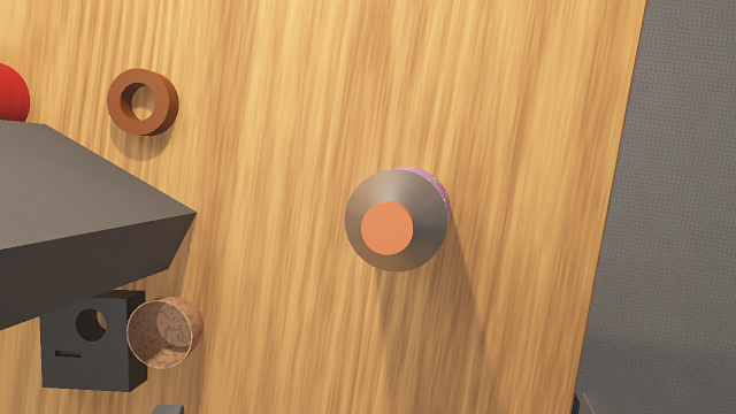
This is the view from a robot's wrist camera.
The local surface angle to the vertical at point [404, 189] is 33°.
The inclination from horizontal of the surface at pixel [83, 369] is 0°.
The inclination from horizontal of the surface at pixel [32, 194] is 90°.
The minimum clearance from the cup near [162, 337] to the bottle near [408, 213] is 16.3cm.
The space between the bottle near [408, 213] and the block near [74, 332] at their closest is 21.2cm.
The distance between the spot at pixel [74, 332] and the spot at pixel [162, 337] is 7.2cm.
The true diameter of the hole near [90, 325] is 2.8cm.
